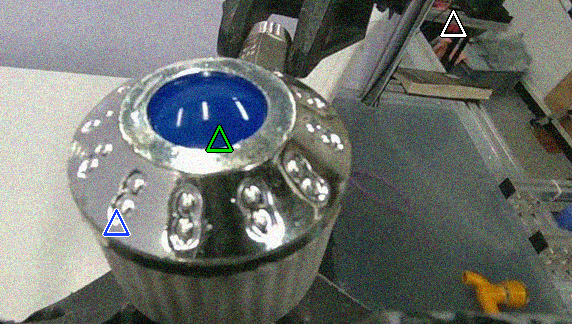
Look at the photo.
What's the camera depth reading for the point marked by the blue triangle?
0.061m.
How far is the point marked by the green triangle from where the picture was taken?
0.071m.
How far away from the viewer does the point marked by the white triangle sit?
1.416m.
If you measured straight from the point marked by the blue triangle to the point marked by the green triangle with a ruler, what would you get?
0.021m.
